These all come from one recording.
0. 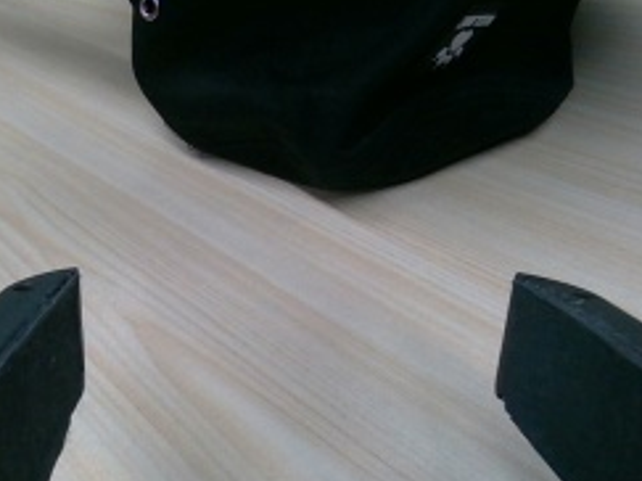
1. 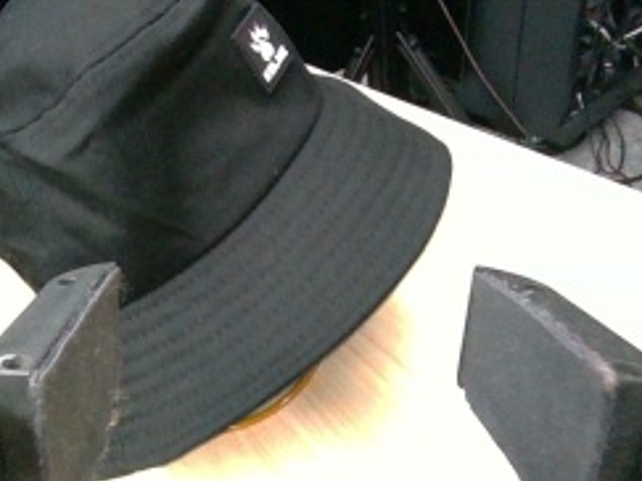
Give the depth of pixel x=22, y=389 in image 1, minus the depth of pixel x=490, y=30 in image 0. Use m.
-0.150 m

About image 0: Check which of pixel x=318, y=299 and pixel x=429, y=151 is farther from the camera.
Pixel x=429, y=151

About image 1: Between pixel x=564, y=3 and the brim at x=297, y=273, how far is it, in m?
1.305 m

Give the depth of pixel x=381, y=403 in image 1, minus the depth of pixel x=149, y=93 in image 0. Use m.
0.127 m

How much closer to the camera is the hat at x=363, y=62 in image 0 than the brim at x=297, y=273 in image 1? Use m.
0.038 m

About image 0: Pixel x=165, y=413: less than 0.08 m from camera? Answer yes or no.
No

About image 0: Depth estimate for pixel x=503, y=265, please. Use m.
0.190 m

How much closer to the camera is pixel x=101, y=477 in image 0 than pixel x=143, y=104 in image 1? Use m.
0.076 m

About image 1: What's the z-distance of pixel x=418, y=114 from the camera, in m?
0.580 m

